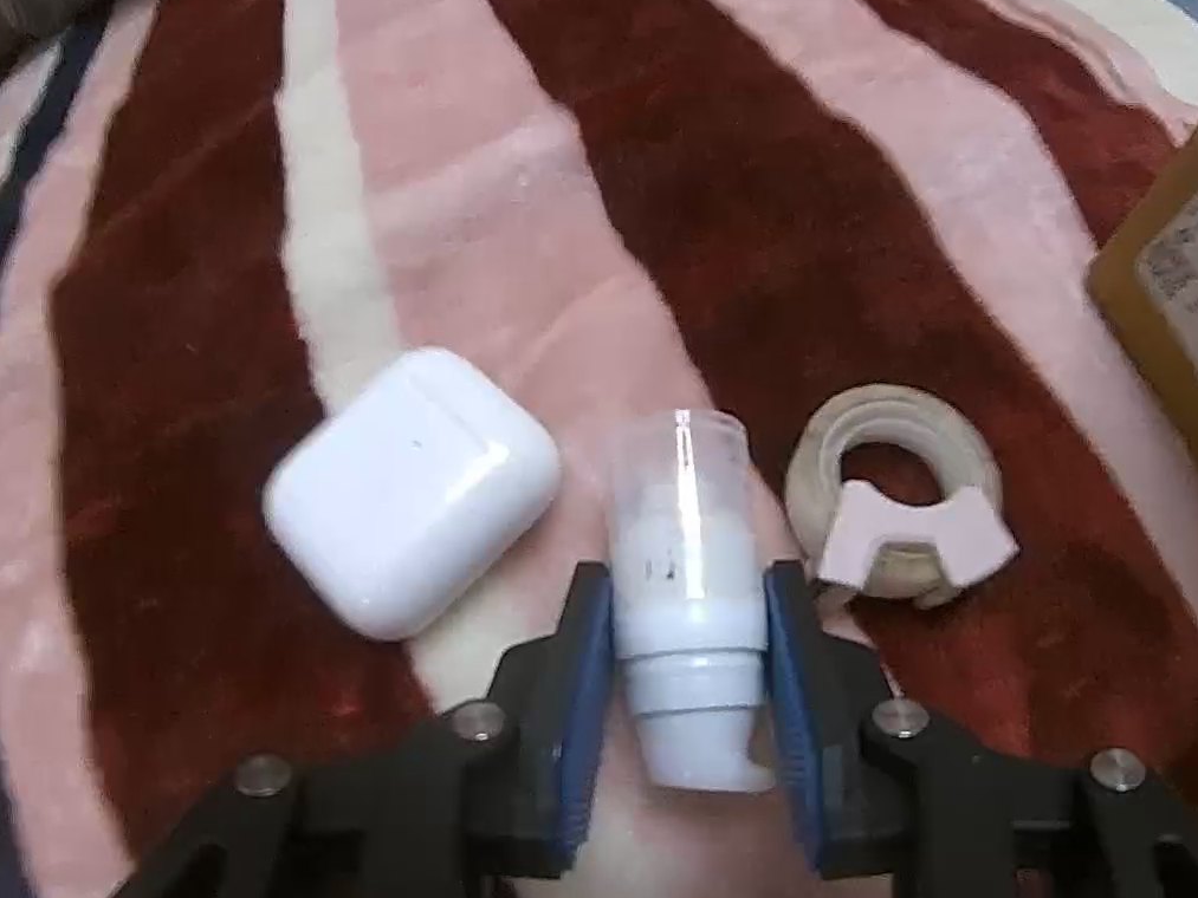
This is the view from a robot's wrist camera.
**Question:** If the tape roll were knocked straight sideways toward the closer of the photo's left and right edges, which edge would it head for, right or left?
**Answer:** right

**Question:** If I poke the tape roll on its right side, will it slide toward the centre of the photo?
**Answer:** yes

